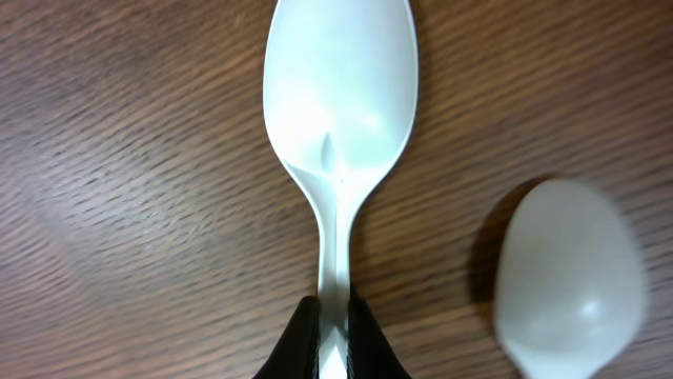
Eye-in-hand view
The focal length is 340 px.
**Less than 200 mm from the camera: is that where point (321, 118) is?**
yes

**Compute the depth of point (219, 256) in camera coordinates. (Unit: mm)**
The depth of point (219, 256) is 98 mm.

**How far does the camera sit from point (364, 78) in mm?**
Looking through the camera, point (364, 78) is about 78 mm away.

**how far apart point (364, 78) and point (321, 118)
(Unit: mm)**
Point (364, 78) and point (321, 118) are 13 mm apart.

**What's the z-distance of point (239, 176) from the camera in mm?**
The scene depth at point (239, 176) is 92 mm.

